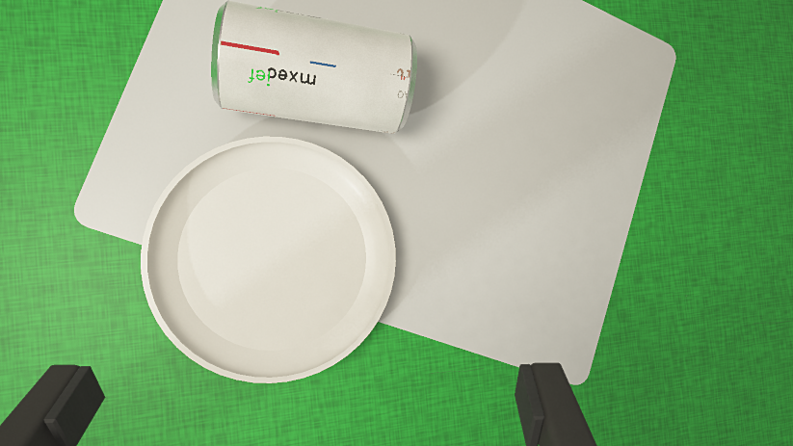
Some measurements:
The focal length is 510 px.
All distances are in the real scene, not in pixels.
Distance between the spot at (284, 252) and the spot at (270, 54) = 130mm
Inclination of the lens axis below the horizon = 77 degrees
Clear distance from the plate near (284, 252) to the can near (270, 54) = 13mm
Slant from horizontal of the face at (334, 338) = 27 degrees
